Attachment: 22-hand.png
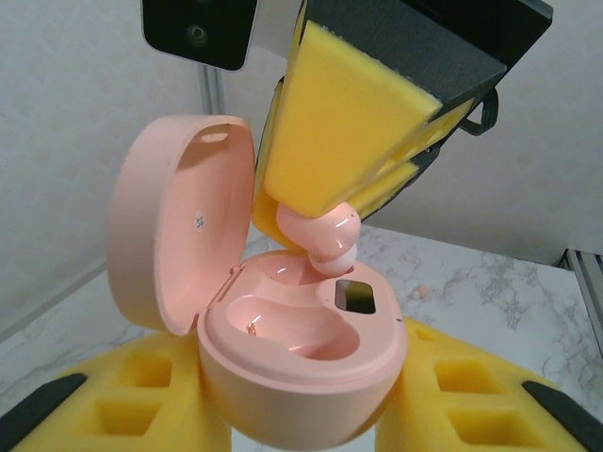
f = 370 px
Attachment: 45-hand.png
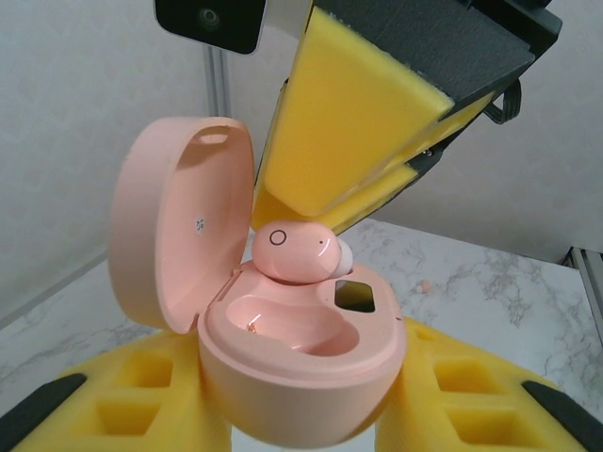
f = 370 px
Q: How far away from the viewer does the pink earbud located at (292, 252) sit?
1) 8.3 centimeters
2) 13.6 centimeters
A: 1
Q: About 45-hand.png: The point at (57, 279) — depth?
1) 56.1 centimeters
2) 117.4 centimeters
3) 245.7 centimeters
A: 1
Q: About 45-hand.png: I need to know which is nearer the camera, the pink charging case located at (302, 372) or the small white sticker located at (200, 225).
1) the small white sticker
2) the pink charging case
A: 2
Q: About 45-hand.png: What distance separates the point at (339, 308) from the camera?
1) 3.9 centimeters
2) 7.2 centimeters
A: 2
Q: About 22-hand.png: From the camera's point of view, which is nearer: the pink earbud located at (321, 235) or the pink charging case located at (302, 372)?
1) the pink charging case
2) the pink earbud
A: 1
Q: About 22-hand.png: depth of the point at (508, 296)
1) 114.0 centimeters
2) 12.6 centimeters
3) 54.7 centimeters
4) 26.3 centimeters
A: 3
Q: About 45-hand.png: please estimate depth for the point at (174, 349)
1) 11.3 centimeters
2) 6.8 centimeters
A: 2
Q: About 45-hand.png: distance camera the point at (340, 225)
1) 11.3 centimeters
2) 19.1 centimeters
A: 1
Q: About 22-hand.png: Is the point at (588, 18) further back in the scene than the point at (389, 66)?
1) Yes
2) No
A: 1
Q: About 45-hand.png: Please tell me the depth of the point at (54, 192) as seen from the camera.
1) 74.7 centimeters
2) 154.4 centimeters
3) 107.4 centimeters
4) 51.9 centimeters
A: 4
